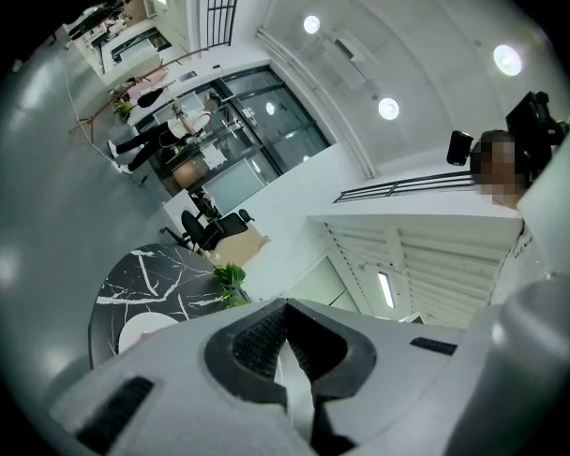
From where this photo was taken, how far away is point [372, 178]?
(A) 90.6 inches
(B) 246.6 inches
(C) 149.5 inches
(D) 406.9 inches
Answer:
(C)
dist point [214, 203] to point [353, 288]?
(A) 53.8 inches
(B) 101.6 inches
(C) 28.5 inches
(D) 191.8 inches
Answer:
(D)
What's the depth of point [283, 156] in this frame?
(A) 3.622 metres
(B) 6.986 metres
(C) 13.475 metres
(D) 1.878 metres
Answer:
(A)
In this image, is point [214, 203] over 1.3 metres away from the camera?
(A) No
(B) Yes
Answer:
(B)
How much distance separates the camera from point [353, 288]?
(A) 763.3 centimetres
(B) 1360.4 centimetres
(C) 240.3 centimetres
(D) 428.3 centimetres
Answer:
(D)
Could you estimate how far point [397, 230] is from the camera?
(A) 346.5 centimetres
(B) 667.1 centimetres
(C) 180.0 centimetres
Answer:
(C)
